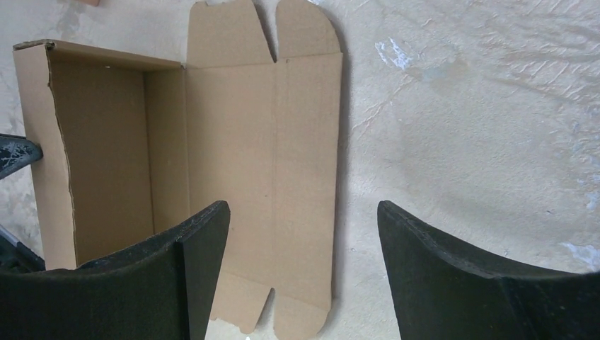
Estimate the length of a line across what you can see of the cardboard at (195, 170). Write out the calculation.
True span ≈ 20.7 cm
Opposite edges: (32, 170), (335, 170)
Span in pixels = 335 − 32 = 303 px
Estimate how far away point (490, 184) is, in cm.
17.5
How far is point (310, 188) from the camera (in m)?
0.224
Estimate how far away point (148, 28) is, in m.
0.266
